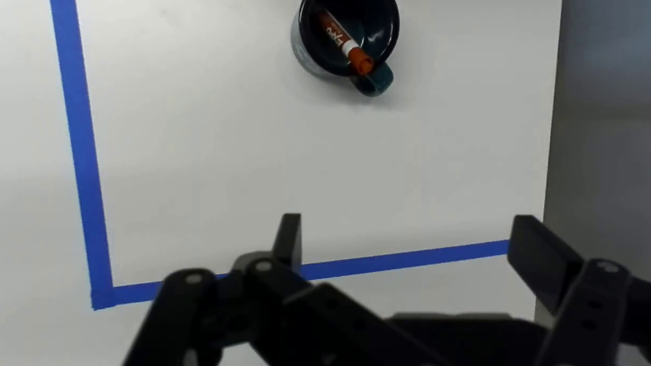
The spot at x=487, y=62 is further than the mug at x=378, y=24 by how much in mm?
The spot at x=487, y=62 sits 110 millimeters further back.
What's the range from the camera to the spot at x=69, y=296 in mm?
The spot at x=69, y=296 sits about 467 millimeters away.
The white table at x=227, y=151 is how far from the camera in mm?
Roughly 477 millimeters from the viewpoint.
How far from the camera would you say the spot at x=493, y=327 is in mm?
92 millimeters from the camera.
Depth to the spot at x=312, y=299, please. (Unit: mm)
About 93 millimeters.
